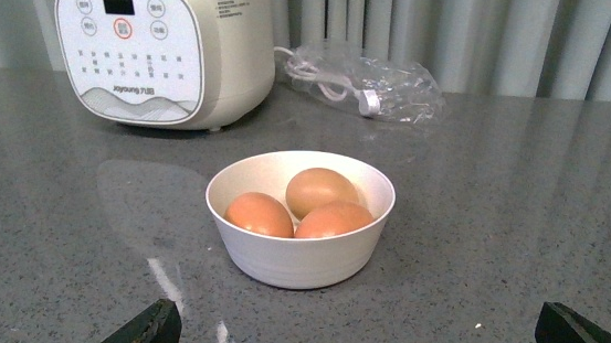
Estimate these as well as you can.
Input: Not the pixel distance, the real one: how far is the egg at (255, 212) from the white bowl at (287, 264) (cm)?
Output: A straight line from the egg at (255, 212) to the white bowl at (287, 264) would be 4.1 centimetres long.
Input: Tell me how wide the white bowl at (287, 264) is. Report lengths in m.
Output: From the image, the width of the white bowl at (287, 264) is estimated at 0.097 metres.
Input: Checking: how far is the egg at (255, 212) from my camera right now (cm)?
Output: In this image, the depth of the egg at (255, 212) is roughly 26.7 centimetres.
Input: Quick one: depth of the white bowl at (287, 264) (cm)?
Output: In this image, the depth of the white bowl at (287, 264) is roughly 24.6 centimetres.
